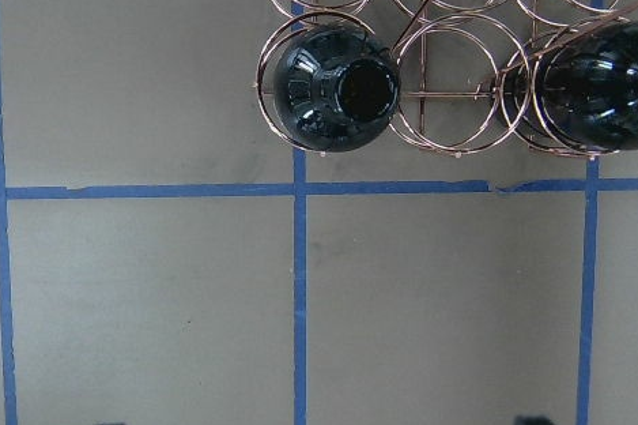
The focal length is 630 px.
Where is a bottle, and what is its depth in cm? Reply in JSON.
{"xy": [338, 75], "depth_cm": 25.2}
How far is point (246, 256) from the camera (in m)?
0.512
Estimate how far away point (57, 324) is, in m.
0.518
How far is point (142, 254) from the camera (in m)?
0.512
